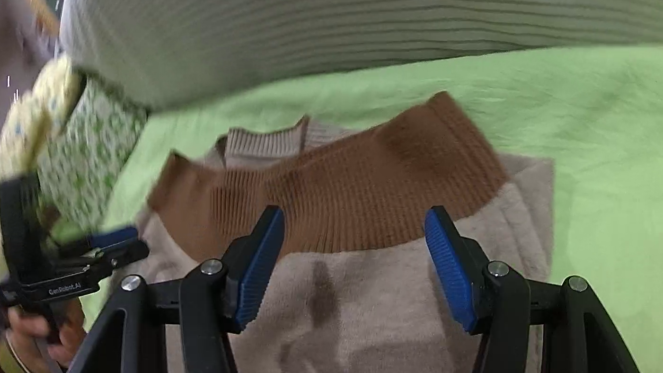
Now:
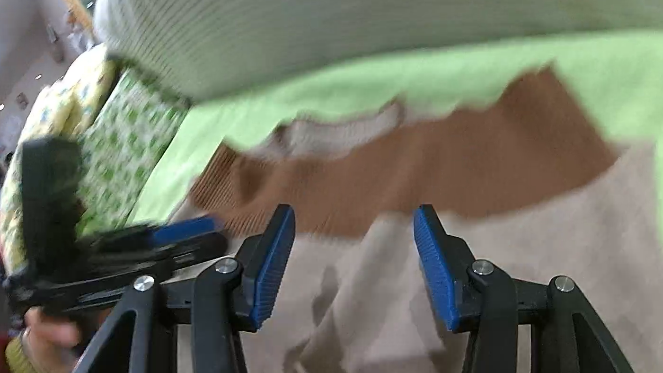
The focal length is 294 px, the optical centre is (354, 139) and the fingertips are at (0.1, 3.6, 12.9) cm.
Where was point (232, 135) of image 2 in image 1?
[178, 148]
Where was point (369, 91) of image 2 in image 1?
[292, 109]
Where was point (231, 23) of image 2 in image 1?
[178, 45]
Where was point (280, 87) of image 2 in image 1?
[222, 102]
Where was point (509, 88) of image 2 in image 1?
[407, 111]
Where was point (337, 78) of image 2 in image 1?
[267, 96]
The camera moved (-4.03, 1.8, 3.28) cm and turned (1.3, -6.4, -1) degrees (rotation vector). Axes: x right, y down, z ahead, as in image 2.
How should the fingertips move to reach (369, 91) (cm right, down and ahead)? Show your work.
In image 1: (292, 109)
Lens distortion: small
With the camera's turn undone = (292, 109) rotated by (-1.3, 6.4, 1) degrees = (326, 115)
Shift in x = 326 - 369 = -43 px
Pixels from centre = 326 - 354 = -28 px
Depth = (focal length × move right - pixels from centre × move ahead) / shift = (294 × (-4.03) - (-28) × 3.28) / (-43) = (-1184.82 - (-91.84)) / (-43) = -1092.98 / (-43) = 25.4 cm
Right of the camera = (x - centre x) × depth / focal length = (369 - 354) × 25.4 / 294 = 1.3 cm
Down from the camera = (y - centre y) × depth / focal length = (91 - 139) × 25.4 / 294 = -4.1 cm
Offset = (right, down, depth) - fingertips = (1.3, -4.1, 25.4) - (0.1, 3.6, 12.9) = (1.2, -7.7, 12.5) cm
Between the fingers? no
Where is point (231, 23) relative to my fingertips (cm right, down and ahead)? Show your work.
In image 1: (178, 45)
Lens distortion: too large to triangulate
Depth ≈ 27.7 cm
Right of the camera ≈ -13.2 cm
Down from the camera ≈ -12.3 cm
Offset = (right, down, depth) - fingertips = (-13.2, -12.3, 27.7) - (0.1, 3.6, 12.9) = (-13.3, -15.9, 14.8) cm
Between the fingers? no
